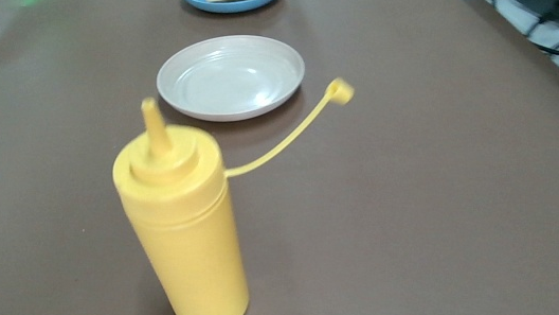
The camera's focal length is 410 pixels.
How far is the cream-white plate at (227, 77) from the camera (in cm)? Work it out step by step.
Real size ≈ 19.6 cm
Edge pixels: (157, 77), (302, 77)
Size in the image = 302 - 157 = 145 px
Distance = focal length · real size / size in the image = 410 · 19.6 / 145 = 55.4 cm
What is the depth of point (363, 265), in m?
0.36
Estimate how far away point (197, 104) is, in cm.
53.4
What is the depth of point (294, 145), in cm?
47.7
